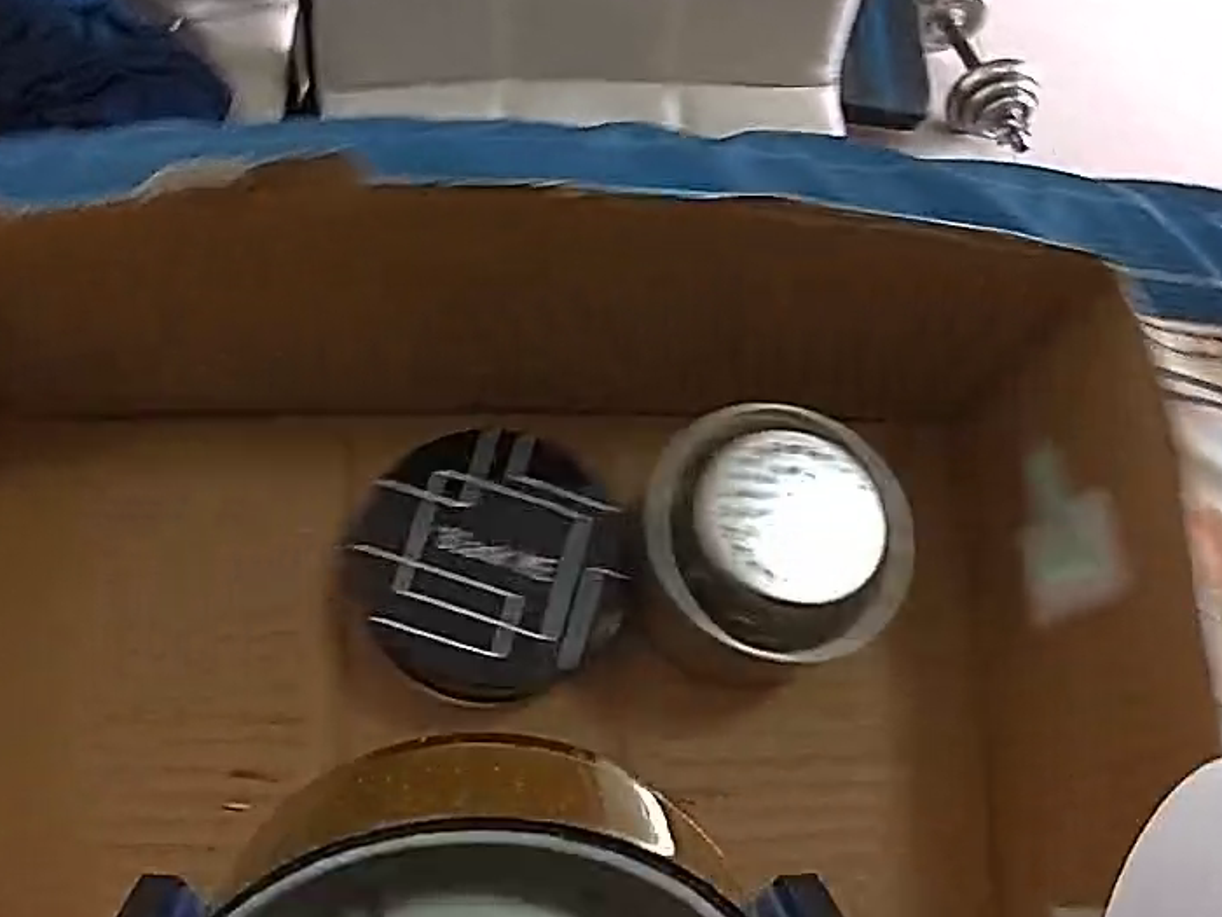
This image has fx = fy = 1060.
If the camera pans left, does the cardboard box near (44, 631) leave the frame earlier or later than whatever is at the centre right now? later
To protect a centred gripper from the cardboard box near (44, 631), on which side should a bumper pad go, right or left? left
